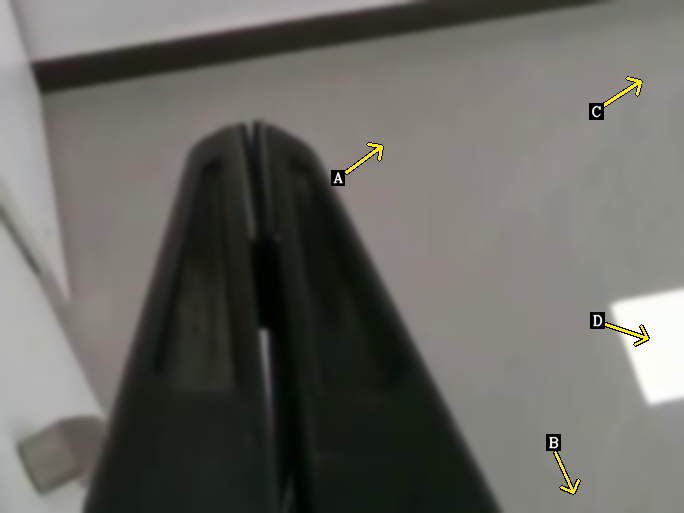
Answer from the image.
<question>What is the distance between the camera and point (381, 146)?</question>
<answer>I'd estimate 101.4cm.</answer>
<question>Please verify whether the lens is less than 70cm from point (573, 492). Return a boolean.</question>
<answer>False</answer>
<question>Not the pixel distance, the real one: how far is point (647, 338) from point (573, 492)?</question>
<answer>I'd say 20.8cm.</answer>
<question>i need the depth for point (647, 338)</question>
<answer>Maybe 102.9cm.</answer>
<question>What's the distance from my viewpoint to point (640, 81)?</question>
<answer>110.2cm.</answer>
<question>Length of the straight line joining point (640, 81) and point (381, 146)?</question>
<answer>~36.5cm</answer>
